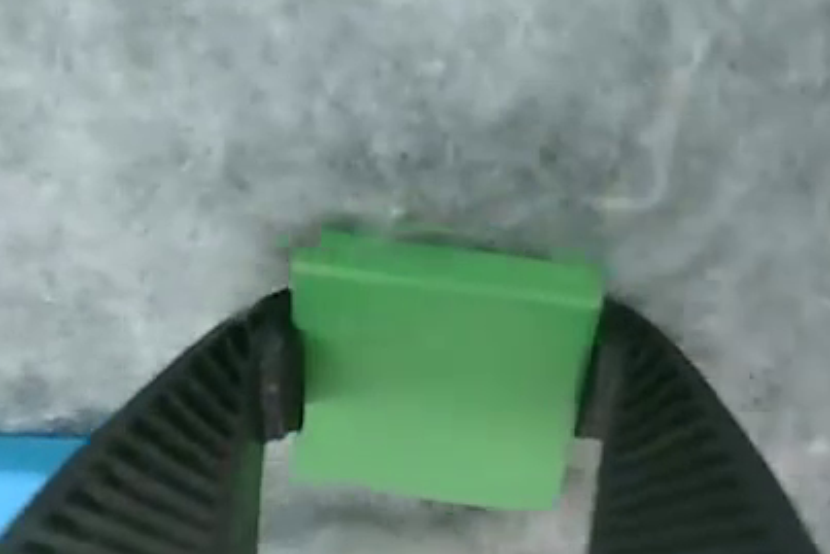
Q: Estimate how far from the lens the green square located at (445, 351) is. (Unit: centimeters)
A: 11.2 cm
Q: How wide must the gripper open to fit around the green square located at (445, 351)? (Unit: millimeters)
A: 34 mm
